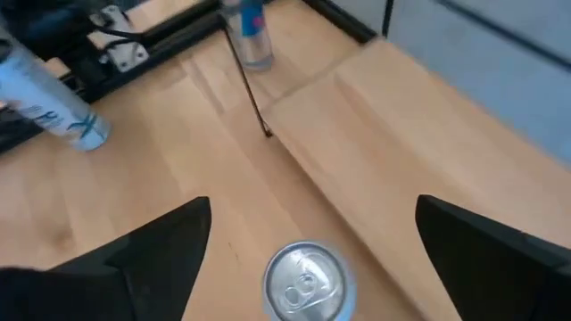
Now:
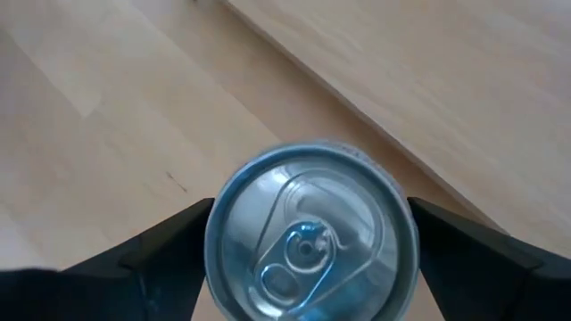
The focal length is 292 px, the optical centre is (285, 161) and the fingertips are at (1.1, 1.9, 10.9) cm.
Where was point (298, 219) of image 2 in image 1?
[304, 272]
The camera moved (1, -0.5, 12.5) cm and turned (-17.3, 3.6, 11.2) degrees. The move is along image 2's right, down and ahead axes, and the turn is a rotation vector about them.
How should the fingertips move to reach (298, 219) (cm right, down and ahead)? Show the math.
Match in image 1: (304, 272)
Lens distortion: small
Corrected for the turn = (304, 272) rotated by (17.3, -3.6, -11.2) degrees = (297, 176)
Shift in y = 176 - 219 = -43 px
Pixels from centre = 176 - 161 = 15 px
Depth = (focal length * move down - pixels from centre * move ahead) / shift = (292 * (-0.5) - 15 * 12.5) / (-43) = (-146 - 187.5) / (-43) = -333.5 / (-43) = 7.8 cm
Right of the camera = (x - centre x) * depth / focal length = (298 - 285) * 7.8 / 292 = 0.3 cm
Down from the camera = (y - centre y) * depth / focal length = (219 - 161) * 7.8 / 292 = 1.5 cm
Offset = (right, down, depth) - fingertips = (0.3, 1.5, 7.8) - (1.1, 1.9, 10.9) = (-0.8, -0.4, -3.1) cm
If I closed now, would that point be between the fingertips? maybe
